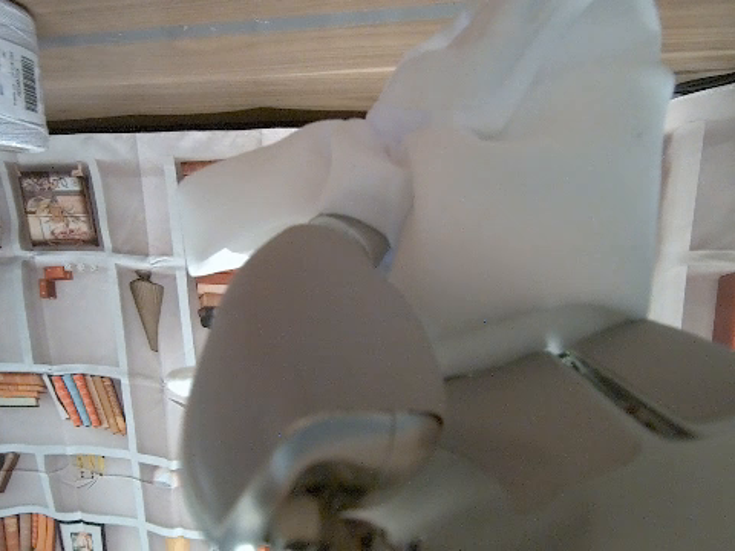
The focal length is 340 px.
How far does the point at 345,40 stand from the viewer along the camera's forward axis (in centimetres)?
32.3

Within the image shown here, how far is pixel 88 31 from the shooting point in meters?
0.304

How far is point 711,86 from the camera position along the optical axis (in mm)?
408

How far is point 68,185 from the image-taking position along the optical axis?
577 millimetres

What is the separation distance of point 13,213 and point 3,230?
0.044 metres

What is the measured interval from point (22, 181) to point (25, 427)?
440 mm

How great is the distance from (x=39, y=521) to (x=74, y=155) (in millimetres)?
701

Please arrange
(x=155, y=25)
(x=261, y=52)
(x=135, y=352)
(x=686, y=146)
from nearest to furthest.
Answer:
(x=155, y=25), (x=261, y=52), (x=686, y=146), (x=135, y=352)

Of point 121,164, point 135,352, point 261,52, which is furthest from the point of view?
point 135,352

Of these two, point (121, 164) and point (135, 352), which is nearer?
point (121, 164)

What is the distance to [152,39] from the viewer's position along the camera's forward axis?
318mm

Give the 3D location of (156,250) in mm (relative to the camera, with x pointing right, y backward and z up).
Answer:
(-354, -561, 38)

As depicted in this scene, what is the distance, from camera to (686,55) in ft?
1.174

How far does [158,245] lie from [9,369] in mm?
408

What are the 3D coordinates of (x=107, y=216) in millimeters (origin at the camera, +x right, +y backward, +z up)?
(-449, -577, 93)

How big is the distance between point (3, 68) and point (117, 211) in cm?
35.1

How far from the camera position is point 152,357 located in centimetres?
60.1

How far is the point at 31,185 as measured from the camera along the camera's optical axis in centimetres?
57.9

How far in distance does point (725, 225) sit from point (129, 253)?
86.5 centimetres

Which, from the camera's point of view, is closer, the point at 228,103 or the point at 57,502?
the point at 228,103

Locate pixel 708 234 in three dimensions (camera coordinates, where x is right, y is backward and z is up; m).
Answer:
(0.430, -0.446, 0.046)

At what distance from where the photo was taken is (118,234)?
0.578 m

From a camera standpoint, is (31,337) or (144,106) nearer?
(144,106)
